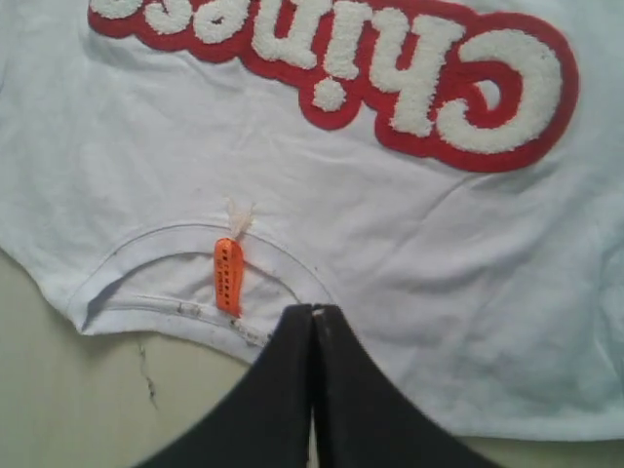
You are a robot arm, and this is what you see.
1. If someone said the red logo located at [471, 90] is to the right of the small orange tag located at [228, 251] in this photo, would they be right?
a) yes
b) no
a) yes
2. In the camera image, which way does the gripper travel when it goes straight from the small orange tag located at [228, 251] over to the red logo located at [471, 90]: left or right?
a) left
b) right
b) right
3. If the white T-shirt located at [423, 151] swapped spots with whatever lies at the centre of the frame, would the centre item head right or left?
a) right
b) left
a) right
